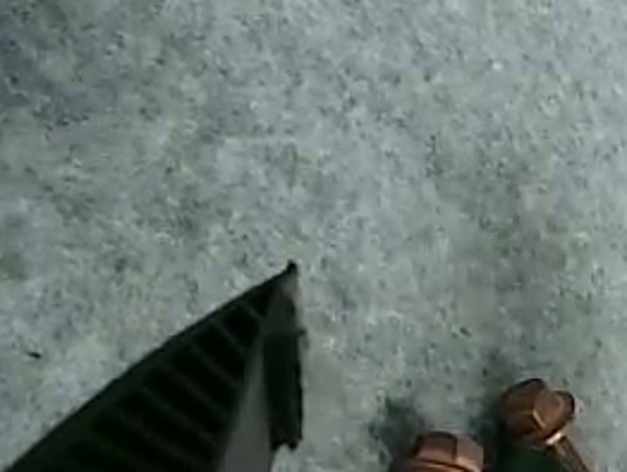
Prompt: In this image, which is closer: the spot at pixel x=108, y=192 or the spot at pixel x=309, y=34? Use a full sentence.
Response: Of the spot at pixel x=108, y=192 and the spot at pixel x=309, y=34, the shallower in depth is the spot at pixel x=108, y=192.

Prompt: What is the distance between the camera and the spot at pixel x=22, y=58? Use a full sentence.
Response: Measured from the camera, the spot at pixel x=22, y=58 is 0.206 meters away.

Prompt: Which sits further from the lens, the spot at pixel x=25, y=389 or the spot at pixel x=338, y=439? Use a full sentence.
Response: Comparing how far the spot at pixel x=338, y=439 and the spot at pixel x=25, y=389 are from the camera, the farther is the spot at pixel x=338, y=439.

Prompt: How far is the spot at pixel x=171, y=286 located from the spot at pixel x=309, y=34? Use a full sentence.
Response: The straight-line distance between the spot at pixel x=171, y=286 and the spot at pixel x=309, y=34 is 0.082 meters.

